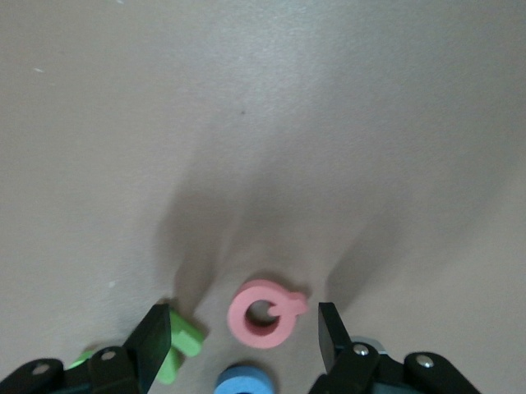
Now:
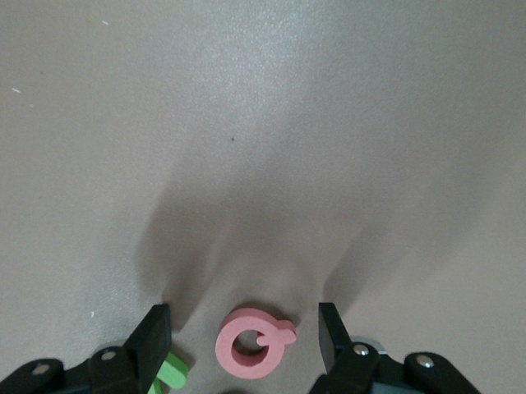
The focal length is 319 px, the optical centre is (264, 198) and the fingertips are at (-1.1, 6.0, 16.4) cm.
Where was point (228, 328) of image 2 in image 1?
[241, 298]
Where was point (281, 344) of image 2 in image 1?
[293, 314]
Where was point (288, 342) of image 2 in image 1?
[300, 313]
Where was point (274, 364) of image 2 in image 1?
[285, 334]
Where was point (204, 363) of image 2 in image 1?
[218, 332]
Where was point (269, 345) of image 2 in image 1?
[281, 316]
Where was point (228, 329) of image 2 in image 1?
[241, 299]
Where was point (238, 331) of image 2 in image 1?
[251, 301]
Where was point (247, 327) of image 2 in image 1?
[260, 297]
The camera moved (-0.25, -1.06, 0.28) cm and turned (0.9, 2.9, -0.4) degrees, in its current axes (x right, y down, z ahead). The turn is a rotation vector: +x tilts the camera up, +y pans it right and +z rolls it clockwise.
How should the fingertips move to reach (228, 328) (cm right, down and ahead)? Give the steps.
Match in image 1: (241, 298)
Lens distortion: small
With the camera's turn undone = (241, 298) rotated by (-0.9, -2.9, 0.4) degrees = (224, 304)
Shift in y = 304 - 328 = -24 px
Pixels from centre = 304 - 198 = 106 px
Depth = (focal length · move down - pixels from centre · move ahead) / shift = (319 · (-1.06) - 106 · 0.28) / (-24) = (-338.14 - 29.68) / (-24) = -367.82 / (-24) = 15.3 cm
Right of the camera = (x - centre x) · depth / focal length = (228 - 264) · 15.3 / 319 = -1.7 cm
Down from the camera = (y - centre y) · depth / focal length = (328 - 198) · 15.3 / 319 = 6.2 cm
From the fingertips = (right, down, depth) - fingertips = (-1.7, 6.2, 15.3) - (-1.1, 6.0, 16.4) = (-0.6, 0.2, -1.1) cm
Is that point where the fingertips would close? yes
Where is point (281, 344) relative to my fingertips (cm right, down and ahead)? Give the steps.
Match in image 1: (293, 314)
Lens distortion: small
With the camera's turn undone = (293, 314) rotated by (-0.9, -2.9, 0.4) degrees = (276, 319)
Shift in y = 319 - 344 = -25 px
Pixels from centre = 319 - 198 = 121 px
Depth = (focal length · move down - pixels from centre · move ahead) / shift = (319 · (-1.06) - 121 · 0.28) / (-25) = (-338.14 - 33.88) / (-25) = -372.02 / (-25) = 14.9 cm
Right of the camera = (x - centre x) · depth / focal length = (281 - 264) · 14.9 / 319 = 0.8 cm
Down from the camera = (y - centre y) · depth / focal length = (344 - 198) · 14.9 / 319 = 6.8 cm
From the fingertips = (right, down, depth) - fingertips = (0.8, 6.8, 14.9) - (-1.1, 6.0, 16.4) = (1.9, 0.8, -1.5) cm
Is that point where the fingertips would close? yes
